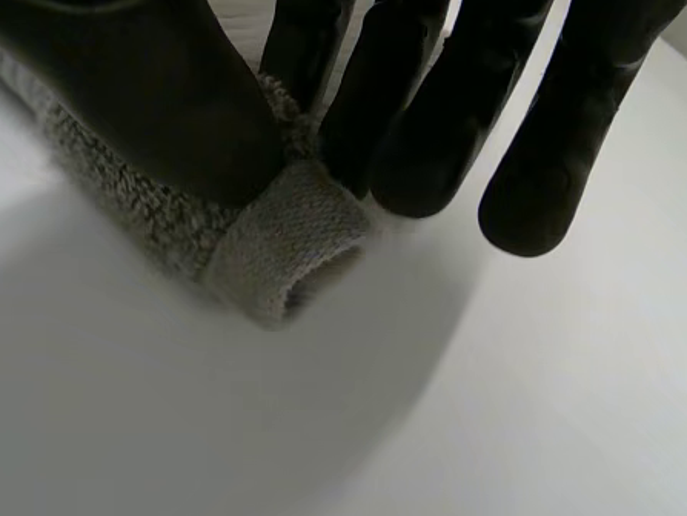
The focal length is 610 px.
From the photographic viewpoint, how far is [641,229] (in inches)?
12.77

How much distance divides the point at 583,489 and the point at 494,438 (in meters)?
0.040

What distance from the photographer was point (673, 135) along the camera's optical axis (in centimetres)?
43.1

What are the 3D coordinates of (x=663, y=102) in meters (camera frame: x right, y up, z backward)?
(0.246, 0.120, -0.465)

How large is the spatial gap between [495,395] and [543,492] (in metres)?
0.035

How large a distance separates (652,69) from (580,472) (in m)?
0.404

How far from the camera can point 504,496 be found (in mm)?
200

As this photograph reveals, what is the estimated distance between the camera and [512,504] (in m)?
0.200

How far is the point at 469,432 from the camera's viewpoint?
205mm

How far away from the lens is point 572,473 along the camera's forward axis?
216 millimetres

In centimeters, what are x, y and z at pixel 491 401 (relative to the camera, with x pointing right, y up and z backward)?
(5.2, -5.1, -21.5)

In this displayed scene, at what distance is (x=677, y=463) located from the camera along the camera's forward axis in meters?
0.243

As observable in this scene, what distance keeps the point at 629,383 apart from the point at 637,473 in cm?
3.9

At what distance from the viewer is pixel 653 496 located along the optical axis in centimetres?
22.9

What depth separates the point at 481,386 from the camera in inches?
8.54

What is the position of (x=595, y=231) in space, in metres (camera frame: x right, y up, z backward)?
(0.126, 0.013, -0.303)

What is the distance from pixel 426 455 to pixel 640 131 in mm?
314

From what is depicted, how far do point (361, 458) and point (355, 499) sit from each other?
0.48 inches
